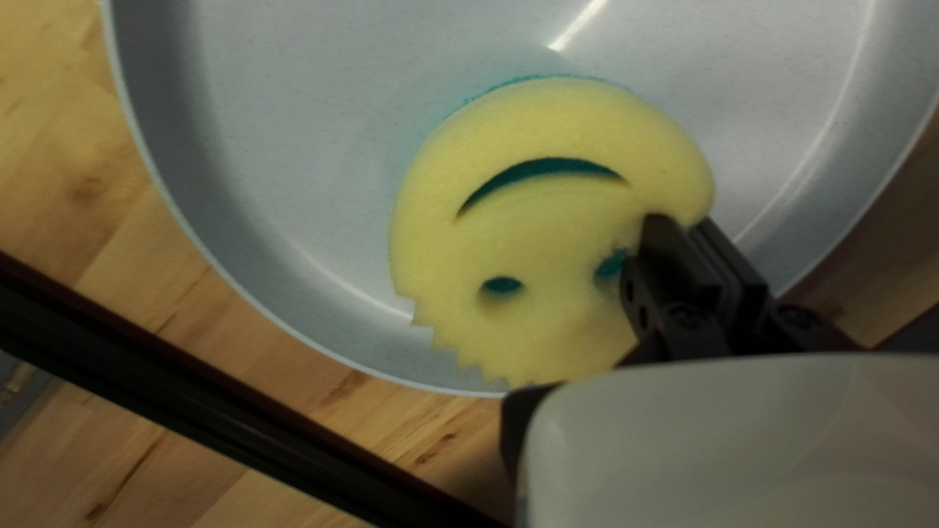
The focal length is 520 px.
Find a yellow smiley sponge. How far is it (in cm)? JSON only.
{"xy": [543, 171], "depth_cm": 14.5}
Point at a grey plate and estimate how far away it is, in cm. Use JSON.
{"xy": [288, 94], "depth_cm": 16.6}
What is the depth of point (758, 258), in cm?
20.5
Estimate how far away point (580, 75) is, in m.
0.173
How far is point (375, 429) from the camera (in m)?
0.244
